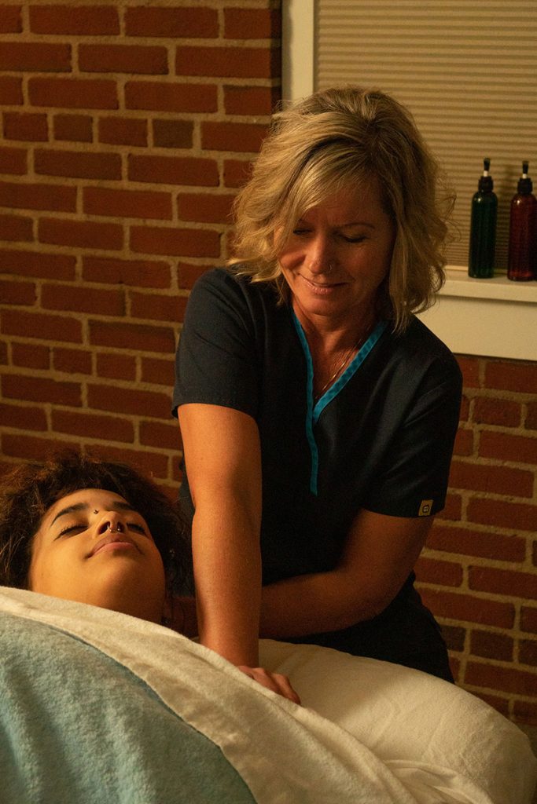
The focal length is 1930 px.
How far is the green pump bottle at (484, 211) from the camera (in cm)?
367.3
